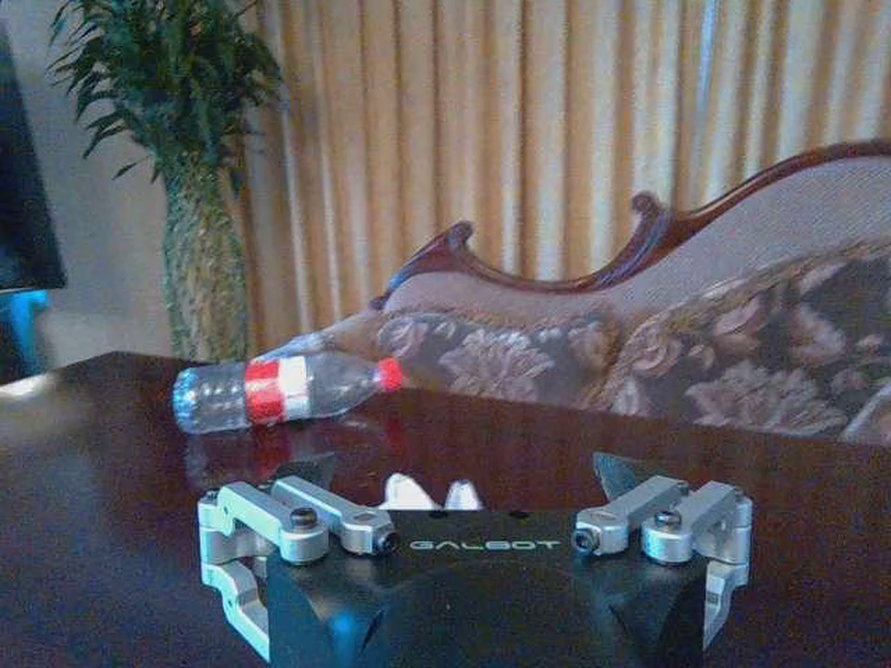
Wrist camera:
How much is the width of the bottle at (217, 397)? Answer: roughly 5.7cm
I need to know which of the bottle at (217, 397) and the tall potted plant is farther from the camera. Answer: the tall potted plant
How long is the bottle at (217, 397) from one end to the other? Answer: roughly 21.0cm
